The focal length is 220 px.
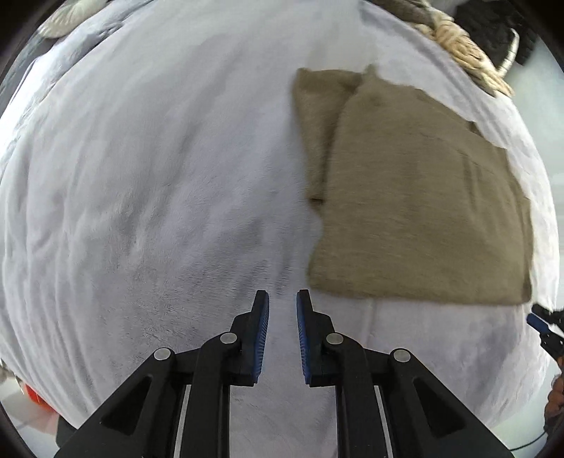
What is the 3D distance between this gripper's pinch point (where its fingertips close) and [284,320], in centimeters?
4.4

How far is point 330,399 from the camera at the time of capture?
0.496 feet

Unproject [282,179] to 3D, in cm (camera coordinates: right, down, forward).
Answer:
(-0.1, -5.1, 18.0)

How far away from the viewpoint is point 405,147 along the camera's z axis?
0.183 m

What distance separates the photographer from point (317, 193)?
0.178 metres

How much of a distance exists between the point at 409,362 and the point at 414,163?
0.192 m

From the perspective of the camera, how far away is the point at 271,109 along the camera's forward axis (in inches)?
7.54

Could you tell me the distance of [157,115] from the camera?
17.3cm

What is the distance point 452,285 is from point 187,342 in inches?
9.98

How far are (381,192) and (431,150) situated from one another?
106 mm

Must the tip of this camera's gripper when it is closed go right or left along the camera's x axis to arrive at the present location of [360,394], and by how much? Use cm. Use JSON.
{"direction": "right", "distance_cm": 2.3}

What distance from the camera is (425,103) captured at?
0.712ft

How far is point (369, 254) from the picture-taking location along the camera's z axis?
0.162m

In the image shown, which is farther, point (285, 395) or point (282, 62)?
point (282, 62)

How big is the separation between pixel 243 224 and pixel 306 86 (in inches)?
6.78

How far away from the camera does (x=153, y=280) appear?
15.4 cm

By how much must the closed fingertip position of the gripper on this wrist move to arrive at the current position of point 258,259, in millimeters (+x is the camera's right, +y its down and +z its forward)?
(-19, -19, 37)

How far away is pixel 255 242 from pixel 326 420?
178 millimetres

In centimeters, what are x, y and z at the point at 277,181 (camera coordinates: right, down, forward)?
(-0.5, -4.8, 17.9)

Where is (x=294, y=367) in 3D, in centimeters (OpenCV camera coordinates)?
(0.9, 10.5, 15.5)

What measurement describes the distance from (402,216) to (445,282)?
0.084 metres

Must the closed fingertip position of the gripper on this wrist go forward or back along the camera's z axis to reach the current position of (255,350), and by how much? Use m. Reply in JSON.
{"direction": "back", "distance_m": 0.058}

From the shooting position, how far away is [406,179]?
0.177m
